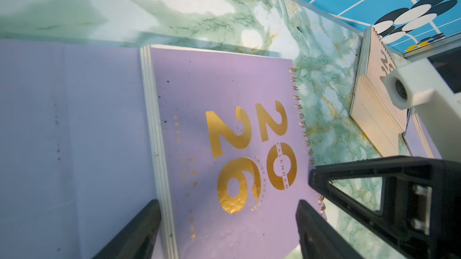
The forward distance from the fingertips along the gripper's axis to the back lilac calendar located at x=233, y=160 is 3.6 centimetres.
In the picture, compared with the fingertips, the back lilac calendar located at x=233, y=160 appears higher.
